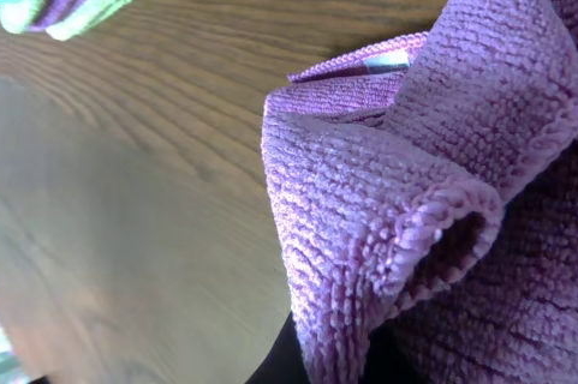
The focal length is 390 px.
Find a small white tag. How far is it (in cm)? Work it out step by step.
Position in the image: (388, 61)
Endpoints: (368, 67), (408, 57)
Apparent span = √((408 − 368)² + (67 − 57)²) = 41 px
True span ≈ 1.6 cm
Depth = focal length × true span / apparent span = 390 × 1.6 / 41 = 15.2 cm
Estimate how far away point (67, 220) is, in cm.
42.9
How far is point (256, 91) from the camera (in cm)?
21.9
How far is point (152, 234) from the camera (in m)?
0.31
